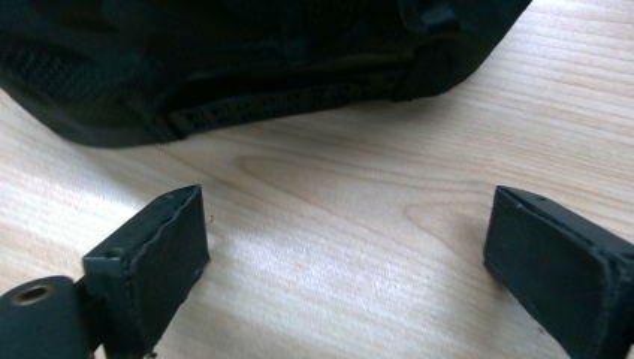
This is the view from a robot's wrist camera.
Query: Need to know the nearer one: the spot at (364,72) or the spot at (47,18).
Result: the spot at (47,18)
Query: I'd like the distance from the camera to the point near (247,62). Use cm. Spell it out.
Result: nine centimetres
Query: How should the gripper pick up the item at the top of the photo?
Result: Gently pinch its edge and lift slowly.
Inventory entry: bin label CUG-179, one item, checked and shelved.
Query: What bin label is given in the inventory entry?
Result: The bin label is CUG-179.
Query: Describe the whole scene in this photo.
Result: A dark item that looks like fabric rests on a pale surface with wood grain, cut off by the top of the photo. Two dark gripper fingers reach in from the left and right sides, with nothing held between them.
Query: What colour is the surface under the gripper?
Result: The surface is a light tan wood colour.
